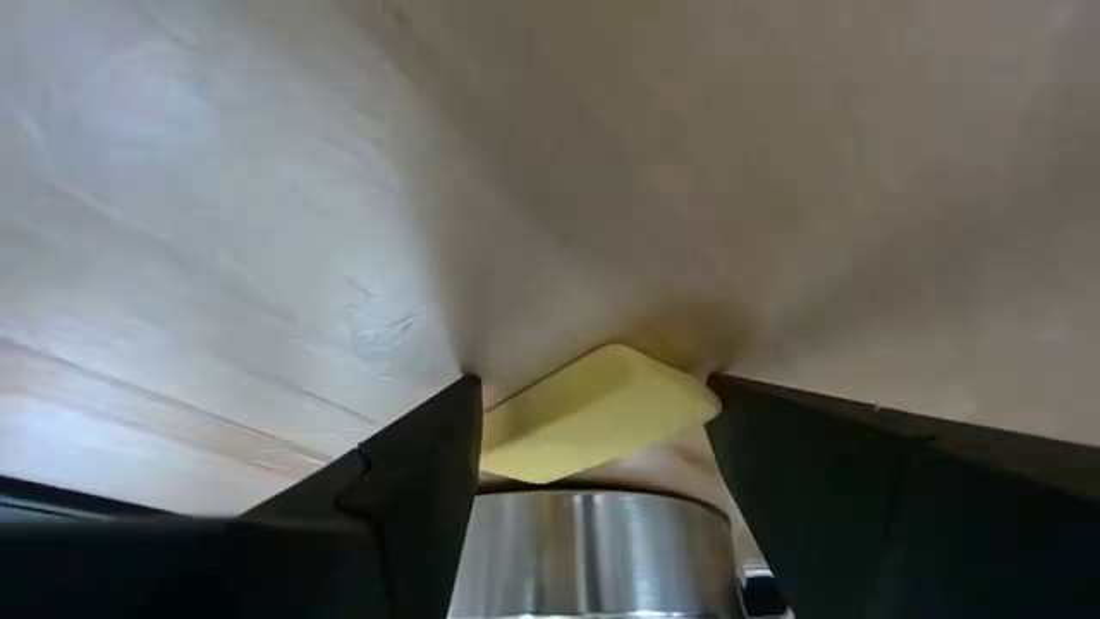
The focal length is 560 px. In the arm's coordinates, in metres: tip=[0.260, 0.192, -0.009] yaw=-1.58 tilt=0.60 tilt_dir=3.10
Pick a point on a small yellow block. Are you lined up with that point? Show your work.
Small yellow block: at (593, 413)
Where the gripper would land, going straight down: (601, 401)
Gap right in the image ≈ -0.001 m
Gap up in the image ≈ 0.001 m
Image right, in the arm's axes = (cos(yaw), sin(yaw)) = (cos(-1.58), sin(-1.58)) = (-0.009, -1.000)
Image up, in the arm's axes = (-sin(yaw), cos(yaw)) = (1.000, -0.009)
Move = gap right × image right + gap up × image up = -0.001 × (-0.009, -1.000) + 0.001 × (1.000, -0.009) = (0.001, 0.001) m
Target = tip + move = (0.260, 0.192) + (0.001, 0.001) = (0.261, 0.193) m
Distance to move = √(0.001² + 0.001²) = 0.001 m
Lined up (within 0.02 m)? 0.001 < 0.02, so yes
